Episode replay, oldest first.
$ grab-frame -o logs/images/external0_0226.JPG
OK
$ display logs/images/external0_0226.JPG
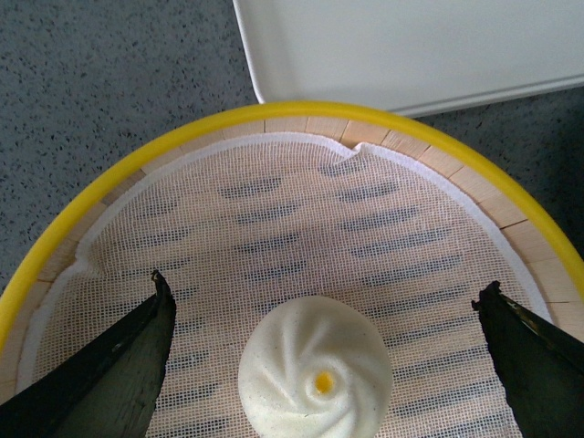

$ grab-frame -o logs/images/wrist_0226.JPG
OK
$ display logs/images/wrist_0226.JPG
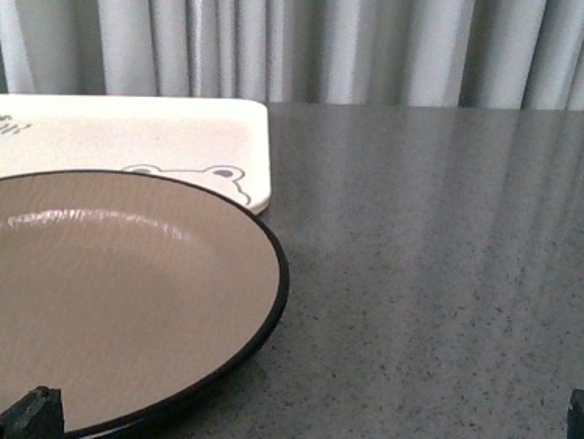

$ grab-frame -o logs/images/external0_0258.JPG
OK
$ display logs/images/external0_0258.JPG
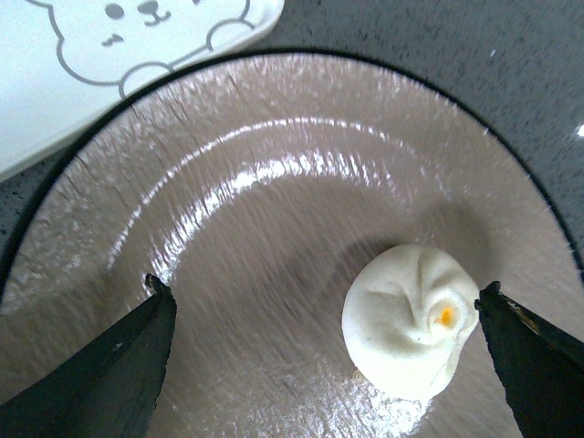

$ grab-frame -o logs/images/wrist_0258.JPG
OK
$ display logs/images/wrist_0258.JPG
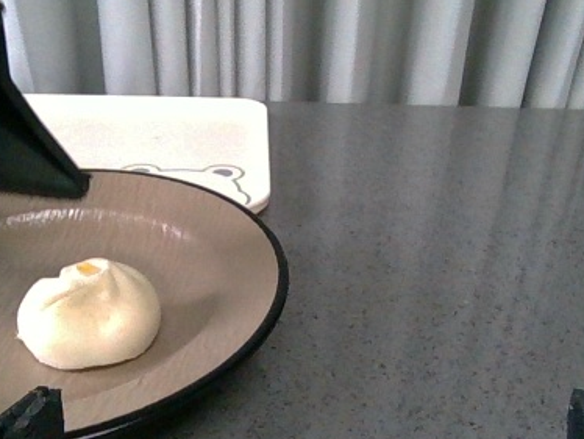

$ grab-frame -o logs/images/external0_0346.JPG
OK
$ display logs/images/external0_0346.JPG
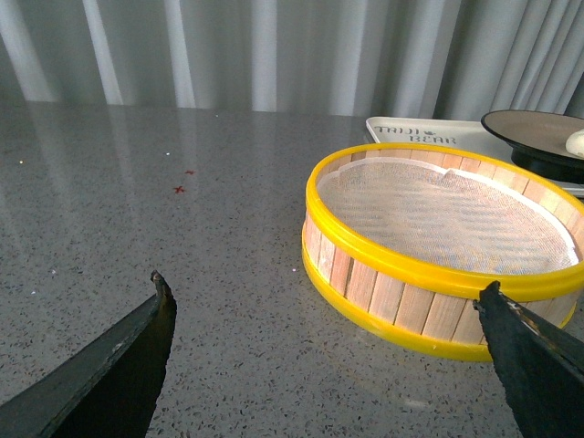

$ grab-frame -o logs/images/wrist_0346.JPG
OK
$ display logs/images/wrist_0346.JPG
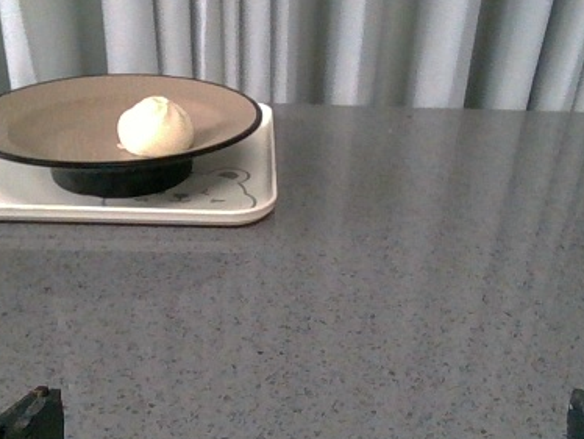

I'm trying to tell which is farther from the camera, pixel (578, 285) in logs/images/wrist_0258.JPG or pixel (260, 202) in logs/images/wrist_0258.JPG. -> pixel (260, 202) in logs/images/wrist_0258.JPG
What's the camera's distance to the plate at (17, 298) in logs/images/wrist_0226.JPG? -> 307 mm
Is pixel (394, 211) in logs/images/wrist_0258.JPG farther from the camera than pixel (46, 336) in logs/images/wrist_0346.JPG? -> yep
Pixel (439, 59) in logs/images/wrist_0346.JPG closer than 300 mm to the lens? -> nope
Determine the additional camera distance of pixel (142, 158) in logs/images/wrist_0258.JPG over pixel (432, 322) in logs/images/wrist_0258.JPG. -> 201 mm
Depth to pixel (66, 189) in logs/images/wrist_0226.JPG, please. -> 361 mm
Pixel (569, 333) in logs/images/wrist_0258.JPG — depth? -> 337 mm
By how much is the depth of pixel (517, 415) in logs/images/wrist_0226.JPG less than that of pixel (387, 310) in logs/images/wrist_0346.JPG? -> 74 mm
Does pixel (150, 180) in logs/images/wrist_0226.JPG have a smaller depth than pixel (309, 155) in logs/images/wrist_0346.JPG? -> yep
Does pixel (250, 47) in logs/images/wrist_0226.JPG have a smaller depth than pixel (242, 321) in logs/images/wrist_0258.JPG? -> nope
